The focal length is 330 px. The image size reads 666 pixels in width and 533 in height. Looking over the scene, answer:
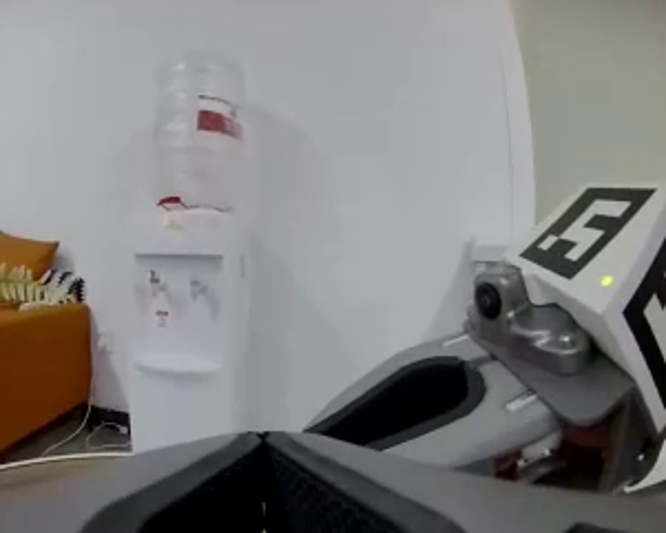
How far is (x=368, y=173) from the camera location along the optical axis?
112.4cm

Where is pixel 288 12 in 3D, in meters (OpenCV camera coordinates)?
(-0.130, -0.972, 1.084)

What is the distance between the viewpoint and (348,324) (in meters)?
1.142

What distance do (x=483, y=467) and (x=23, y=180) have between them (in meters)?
1.751

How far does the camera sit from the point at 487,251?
40.67 inches

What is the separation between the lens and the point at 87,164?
1.067 m

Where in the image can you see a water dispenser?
(191, 293)

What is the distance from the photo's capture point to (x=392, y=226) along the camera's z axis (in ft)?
3.735

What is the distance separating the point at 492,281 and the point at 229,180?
2.949ft

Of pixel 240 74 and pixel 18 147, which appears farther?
pixel 18 147

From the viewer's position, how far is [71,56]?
41.14 inches

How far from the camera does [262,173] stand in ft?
3.599

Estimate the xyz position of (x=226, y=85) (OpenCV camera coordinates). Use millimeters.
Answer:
(-294, -538, 869)

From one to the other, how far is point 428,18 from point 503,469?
4.802ft

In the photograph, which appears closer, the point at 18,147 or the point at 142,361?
the point at 142,361

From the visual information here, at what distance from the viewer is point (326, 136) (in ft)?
3.633

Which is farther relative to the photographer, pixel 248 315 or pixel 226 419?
pixel 248 315

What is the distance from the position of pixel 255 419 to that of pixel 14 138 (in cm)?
165.5
